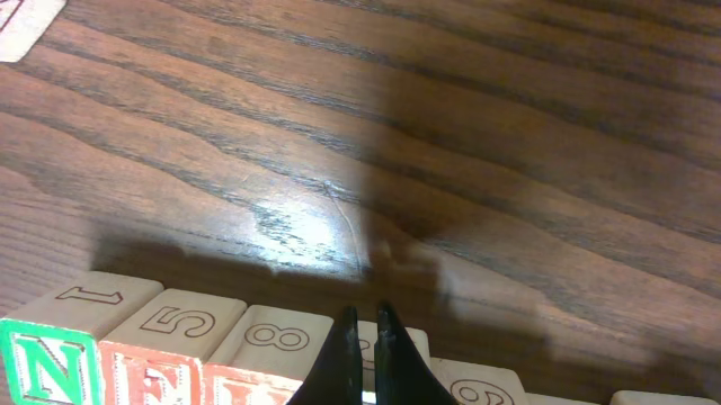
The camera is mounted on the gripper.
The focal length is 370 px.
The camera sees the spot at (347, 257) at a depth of 11.5 cm.
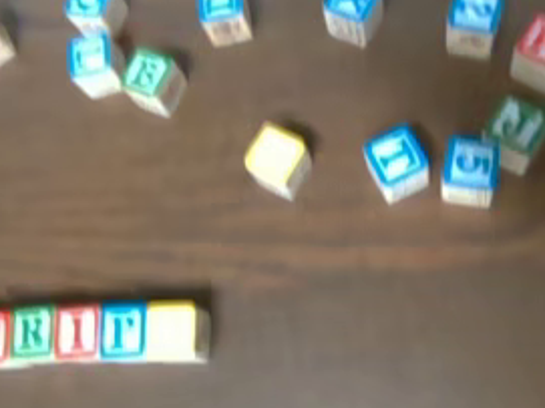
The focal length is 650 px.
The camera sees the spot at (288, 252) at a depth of 42.0 cm.
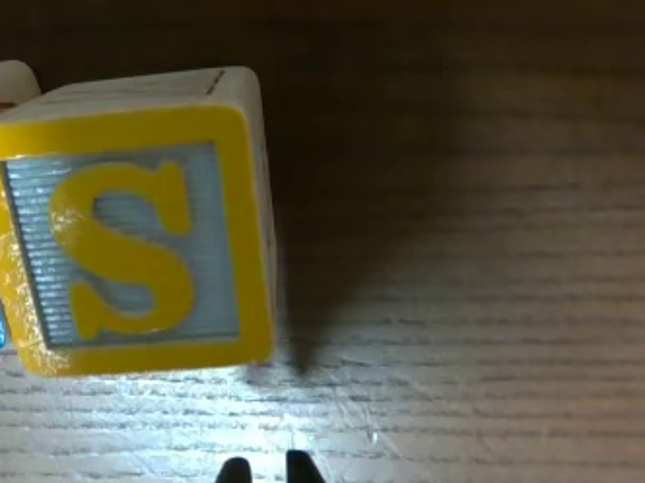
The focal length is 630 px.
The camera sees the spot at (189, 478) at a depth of 11.4 cm.
